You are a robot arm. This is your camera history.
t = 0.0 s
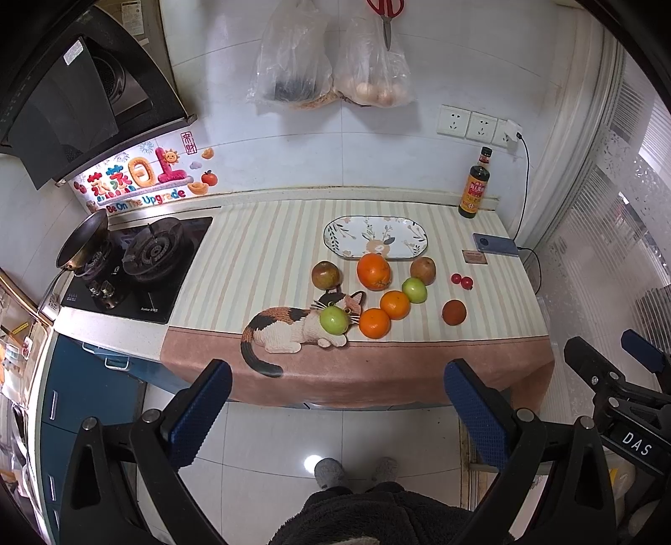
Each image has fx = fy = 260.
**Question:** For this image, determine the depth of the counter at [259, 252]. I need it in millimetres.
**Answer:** 680 millimeters.

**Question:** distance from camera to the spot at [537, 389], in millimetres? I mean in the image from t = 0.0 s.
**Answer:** 524 millimeters.

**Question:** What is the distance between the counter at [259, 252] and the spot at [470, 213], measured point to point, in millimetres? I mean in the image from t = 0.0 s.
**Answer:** 656 millimeters.

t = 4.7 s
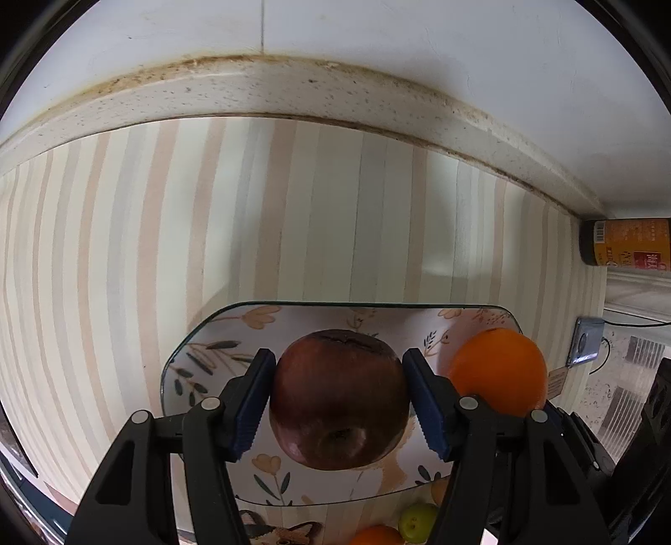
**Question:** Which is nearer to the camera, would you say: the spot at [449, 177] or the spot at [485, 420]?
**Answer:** The spot at [485, 420].

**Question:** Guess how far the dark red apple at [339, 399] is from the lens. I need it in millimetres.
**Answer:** 86 millimeters.

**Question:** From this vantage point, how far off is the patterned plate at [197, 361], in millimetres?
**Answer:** 124 millimeters.

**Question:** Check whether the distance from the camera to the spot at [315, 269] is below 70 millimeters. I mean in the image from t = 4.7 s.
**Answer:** No.

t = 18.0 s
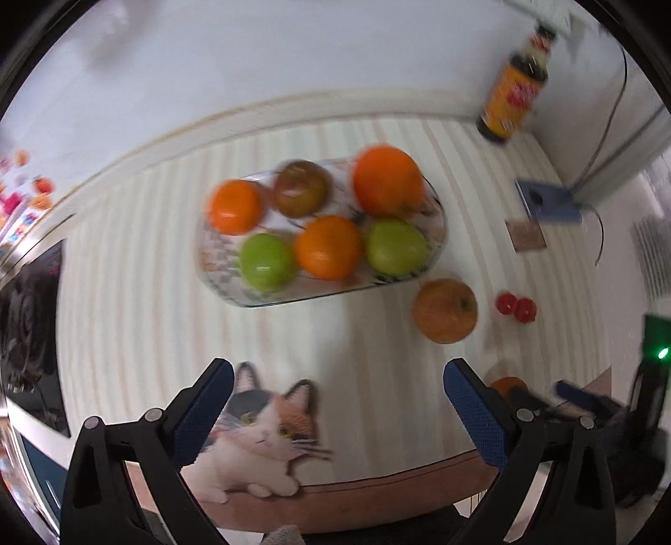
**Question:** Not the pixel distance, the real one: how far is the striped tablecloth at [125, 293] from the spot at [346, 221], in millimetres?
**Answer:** 316 millimeters.

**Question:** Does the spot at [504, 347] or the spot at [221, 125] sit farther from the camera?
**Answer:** The spot at [221, 125].

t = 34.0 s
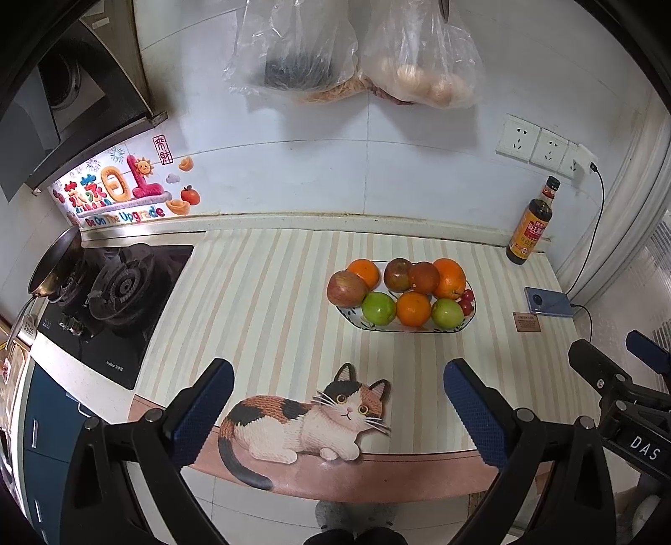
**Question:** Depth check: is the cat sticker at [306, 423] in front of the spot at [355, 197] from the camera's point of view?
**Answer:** Yes.

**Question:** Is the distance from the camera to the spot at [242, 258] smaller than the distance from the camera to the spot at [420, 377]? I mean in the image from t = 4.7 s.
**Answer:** No.

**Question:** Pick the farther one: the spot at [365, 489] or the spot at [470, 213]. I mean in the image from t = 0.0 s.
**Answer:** The spot at [365, 489].

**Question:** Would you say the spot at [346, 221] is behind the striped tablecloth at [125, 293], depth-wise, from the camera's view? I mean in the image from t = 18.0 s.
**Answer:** No.

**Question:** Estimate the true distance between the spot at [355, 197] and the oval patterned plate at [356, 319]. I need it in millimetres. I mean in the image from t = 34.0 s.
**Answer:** 273 millimeters.

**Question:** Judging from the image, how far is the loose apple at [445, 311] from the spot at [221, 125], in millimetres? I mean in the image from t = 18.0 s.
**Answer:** 379 millimeters.

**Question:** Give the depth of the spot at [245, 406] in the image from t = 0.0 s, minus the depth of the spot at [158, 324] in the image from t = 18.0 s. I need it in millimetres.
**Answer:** 878 millimeters.

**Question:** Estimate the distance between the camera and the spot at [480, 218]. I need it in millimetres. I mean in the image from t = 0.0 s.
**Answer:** 746 millimeters.

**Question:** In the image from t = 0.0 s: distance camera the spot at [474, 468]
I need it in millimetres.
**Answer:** 863 millimeters.

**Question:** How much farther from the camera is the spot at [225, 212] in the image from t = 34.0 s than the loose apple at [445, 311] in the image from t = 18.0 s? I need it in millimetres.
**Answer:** 398 millimeters.

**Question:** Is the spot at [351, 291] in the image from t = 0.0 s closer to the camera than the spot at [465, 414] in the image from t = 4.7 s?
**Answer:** No.

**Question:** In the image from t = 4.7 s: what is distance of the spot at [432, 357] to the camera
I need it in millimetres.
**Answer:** 170 millimeters.

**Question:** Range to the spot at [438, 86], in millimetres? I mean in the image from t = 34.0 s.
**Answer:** 249 millimeters.

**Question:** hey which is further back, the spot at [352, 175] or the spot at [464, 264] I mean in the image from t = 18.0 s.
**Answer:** The spot at [464, 264].

